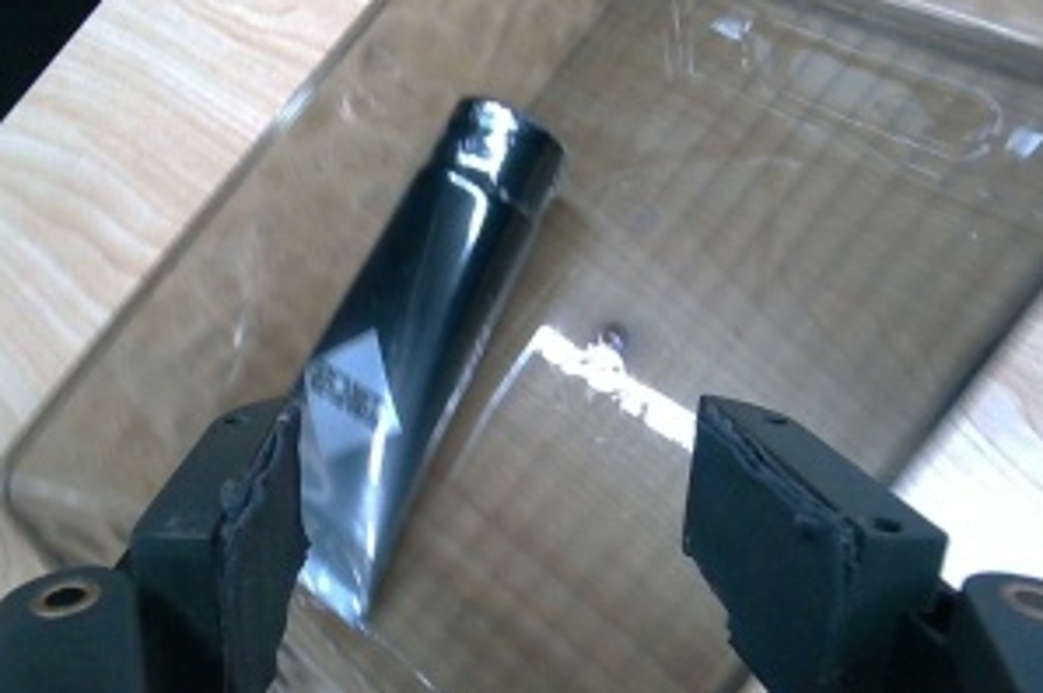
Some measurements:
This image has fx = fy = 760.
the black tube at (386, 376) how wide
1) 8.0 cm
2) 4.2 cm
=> 2
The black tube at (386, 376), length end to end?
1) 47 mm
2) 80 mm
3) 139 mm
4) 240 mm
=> 3
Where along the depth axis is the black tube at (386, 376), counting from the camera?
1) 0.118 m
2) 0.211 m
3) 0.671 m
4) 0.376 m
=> 2
